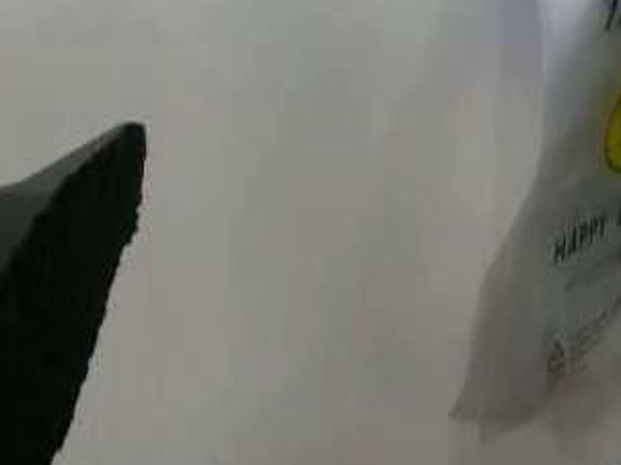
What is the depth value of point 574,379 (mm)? About 547 mm.
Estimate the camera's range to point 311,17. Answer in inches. About 20.3 in.
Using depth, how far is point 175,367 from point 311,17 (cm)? About 27.6 cm.
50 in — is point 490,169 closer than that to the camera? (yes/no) Yes.
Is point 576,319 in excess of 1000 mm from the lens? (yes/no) No.
